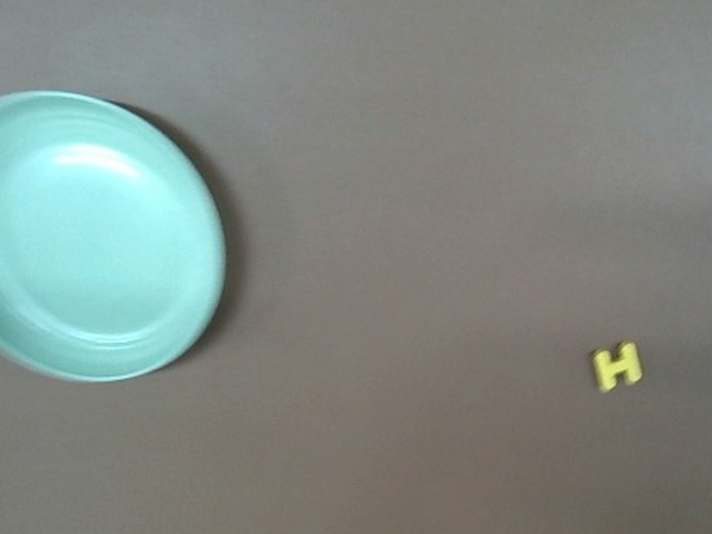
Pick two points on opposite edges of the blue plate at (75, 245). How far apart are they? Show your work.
Actual span ~ 19.7 cm
Edge pixels: (72, 94), (72, 378)
Span in the image = 378 - 94 = 284 px
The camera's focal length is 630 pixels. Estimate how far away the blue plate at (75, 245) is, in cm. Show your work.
Depth = focal length * actual span / span in the image = 630 * 19.7 / 284 = 43.7 cm
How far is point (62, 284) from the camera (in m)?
0.46
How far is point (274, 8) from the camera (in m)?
0.41
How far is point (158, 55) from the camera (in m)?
0.42
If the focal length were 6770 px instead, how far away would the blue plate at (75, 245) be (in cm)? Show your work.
Depth = focal length * actual span / span in the image = 6770 * 19.7 / 284 = 469.6 cm
